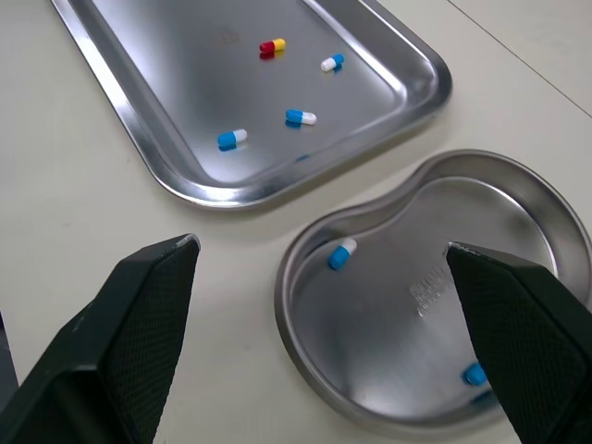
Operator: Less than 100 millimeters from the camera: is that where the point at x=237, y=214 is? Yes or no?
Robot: no
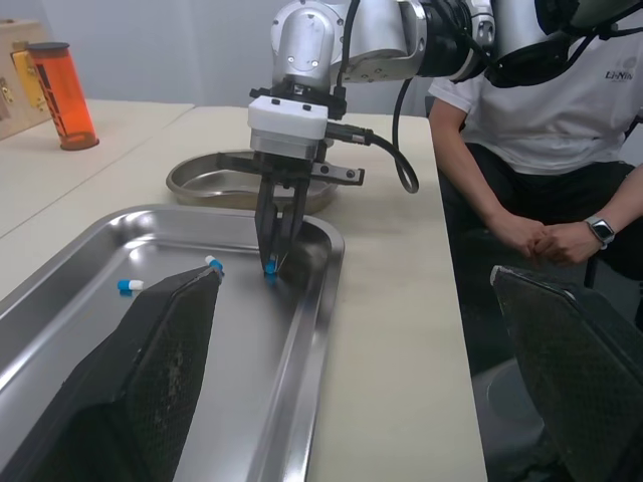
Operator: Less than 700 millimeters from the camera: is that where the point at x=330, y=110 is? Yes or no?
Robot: yes
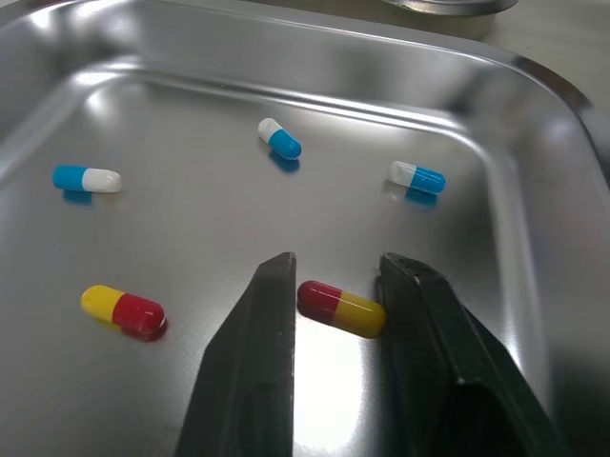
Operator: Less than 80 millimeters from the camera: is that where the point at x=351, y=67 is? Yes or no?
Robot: no
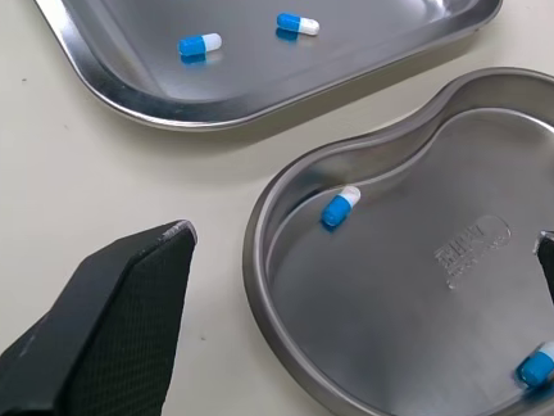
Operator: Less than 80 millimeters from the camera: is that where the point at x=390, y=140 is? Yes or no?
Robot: no
